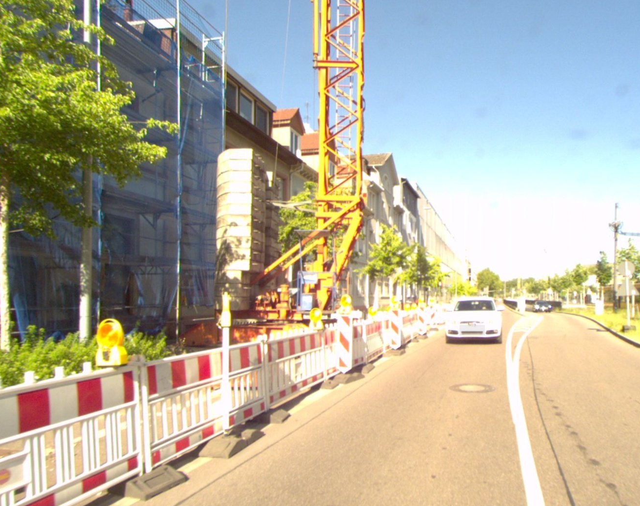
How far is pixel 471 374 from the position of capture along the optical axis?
9308mm

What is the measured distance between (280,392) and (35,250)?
623cm

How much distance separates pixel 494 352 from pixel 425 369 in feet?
12.5

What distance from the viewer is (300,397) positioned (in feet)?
22.5

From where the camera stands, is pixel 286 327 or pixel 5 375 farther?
pixel 286 327

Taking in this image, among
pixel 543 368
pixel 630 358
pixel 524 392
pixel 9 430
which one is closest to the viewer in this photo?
pixel 9 430

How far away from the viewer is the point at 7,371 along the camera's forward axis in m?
6.37

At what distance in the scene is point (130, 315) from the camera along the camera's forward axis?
555 inches

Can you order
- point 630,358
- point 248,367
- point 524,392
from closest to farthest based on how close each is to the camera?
point 248,367, point 524,392, point 630,358

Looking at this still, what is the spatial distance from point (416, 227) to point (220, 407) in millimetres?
55200

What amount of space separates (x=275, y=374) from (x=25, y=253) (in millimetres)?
6113

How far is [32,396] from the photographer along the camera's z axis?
6067mm

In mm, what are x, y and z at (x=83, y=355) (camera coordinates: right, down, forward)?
(-3709, 1708, 7887)

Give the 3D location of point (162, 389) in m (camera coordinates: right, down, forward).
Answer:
(-1.38, 1.26, 4.27)

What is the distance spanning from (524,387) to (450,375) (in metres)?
1.91

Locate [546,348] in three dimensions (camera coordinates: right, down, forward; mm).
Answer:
(7528, 3090, 13325)

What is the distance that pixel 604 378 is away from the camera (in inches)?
317

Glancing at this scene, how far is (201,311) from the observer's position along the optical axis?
16873 mm

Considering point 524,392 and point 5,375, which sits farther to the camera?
point 524,392

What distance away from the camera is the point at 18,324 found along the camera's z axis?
1126cm

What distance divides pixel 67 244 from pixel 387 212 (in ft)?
113

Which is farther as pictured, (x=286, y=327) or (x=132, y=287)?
(x=132, y=287)

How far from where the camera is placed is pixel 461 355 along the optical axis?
489 inches
